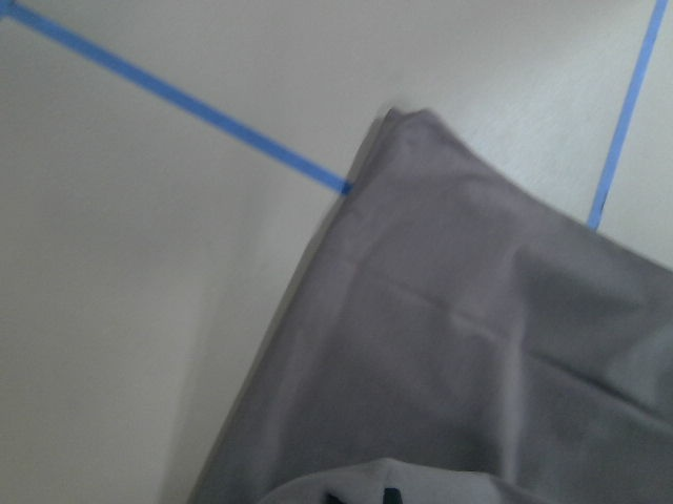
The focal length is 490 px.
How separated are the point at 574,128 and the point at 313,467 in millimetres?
301

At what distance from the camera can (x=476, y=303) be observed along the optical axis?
31.7 cm

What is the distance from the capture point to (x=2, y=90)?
0.266m

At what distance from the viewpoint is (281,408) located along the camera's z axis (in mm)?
276

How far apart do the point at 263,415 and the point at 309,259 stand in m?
0.093

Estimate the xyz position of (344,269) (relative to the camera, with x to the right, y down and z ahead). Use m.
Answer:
(0.005, 0.009, 0.299)

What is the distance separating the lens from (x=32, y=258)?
10.10 inches

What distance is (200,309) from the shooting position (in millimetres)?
274

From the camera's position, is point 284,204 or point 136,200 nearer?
point 136,200

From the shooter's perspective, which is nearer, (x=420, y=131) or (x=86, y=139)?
(x=86, y=139)

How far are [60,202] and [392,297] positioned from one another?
197 mm

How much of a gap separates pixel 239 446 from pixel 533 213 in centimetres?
24.5

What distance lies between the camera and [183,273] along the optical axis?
275 mm

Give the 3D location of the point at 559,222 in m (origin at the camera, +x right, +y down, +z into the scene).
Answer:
(0.158, -0.023, 0.347)

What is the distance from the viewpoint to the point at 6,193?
10.18 inches

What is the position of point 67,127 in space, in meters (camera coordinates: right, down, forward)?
(-0.150, -0.071, 0.272)

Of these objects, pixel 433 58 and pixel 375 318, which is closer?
pixel 375 318

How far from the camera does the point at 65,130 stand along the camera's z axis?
271mm

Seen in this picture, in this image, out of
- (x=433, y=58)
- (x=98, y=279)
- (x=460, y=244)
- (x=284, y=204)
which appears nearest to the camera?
(x=98, y=279)

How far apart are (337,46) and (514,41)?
14.1cm

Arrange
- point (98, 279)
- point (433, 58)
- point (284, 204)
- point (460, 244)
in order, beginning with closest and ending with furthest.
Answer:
point (98, 279) → point (284, 204) → point (460, 244) → point (433, 58)

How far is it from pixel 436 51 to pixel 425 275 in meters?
0.161

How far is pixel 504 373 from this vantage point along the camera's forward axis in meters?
0.315
